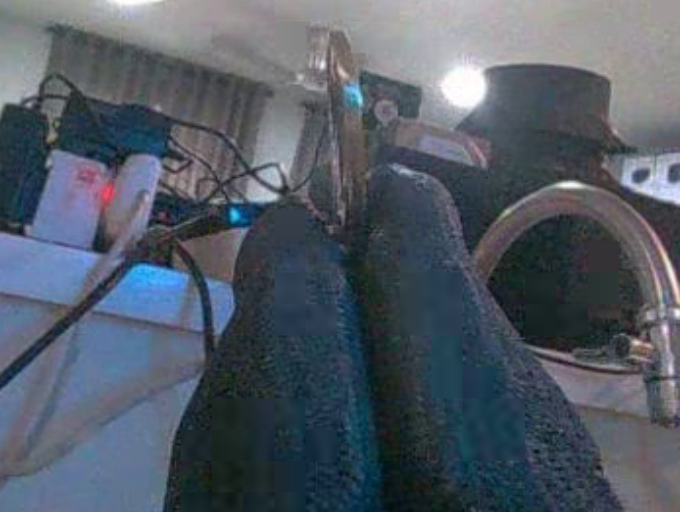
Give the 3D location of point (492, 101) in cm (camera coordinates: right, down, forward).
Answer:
(14.7, -15.0, 76.9)

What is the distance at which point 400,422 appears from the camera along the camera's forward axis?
0.065m

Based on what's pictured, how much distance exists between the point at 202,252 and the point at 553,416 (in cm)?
46.4

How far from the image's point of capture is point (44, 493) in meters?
0.484

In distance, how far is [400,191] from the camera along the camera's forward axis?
93 mm

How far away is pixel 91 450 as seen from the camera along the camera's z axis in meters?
0.492

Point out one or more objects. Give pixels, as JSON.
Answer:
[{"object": "thin metal utensil", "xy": [338, 110]}]

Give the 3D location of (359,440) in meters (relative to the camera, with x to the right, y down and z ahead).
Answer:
(0.001, 0.014, 0.063)

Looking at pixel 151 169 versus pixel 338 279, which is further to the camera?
pixel 151 169

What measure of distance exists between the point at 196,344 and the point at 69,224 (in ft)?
0.395

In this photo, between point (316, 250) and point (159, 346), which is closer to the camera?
point (316, 250)

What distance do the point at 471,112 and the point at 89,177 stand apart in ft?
1.315

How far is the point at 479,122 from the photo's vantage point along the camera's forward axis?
0.764 m

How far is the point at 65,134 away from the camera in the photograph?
53.5cm

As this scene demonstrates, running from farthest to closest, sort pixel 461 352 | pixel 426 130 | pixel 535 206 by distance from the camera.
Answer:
pixel 426 130
pixel 535 206
pixel 461 352

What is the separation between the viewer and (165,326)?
50.0 centimetres

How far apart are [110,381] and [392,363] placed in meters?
0.452

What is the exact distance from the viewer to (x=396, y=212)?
0.089m
